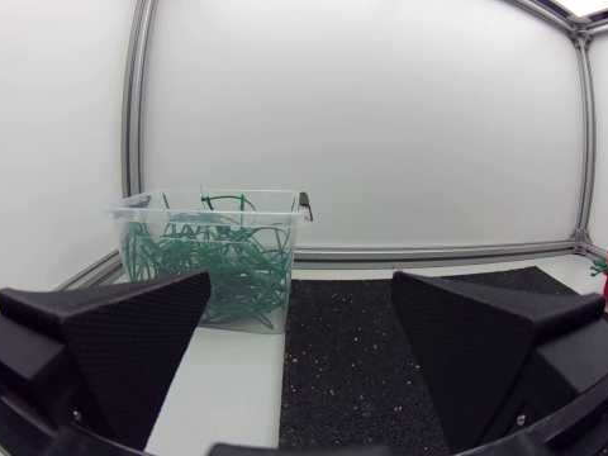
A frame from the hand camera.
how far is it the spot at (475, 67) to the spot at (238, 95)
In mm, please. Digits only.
584
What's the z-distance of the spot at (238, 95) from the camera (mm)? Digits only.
560
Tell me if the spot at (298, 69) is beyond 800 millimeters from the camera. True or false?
false
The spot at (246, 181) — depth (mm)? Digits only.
612
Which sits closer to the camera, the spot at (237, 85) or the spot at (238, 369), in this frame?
spot at (238, 369)
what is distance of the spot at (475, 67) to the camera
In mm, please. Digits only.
541
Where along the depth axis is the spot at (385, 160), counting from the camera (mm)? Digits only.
604
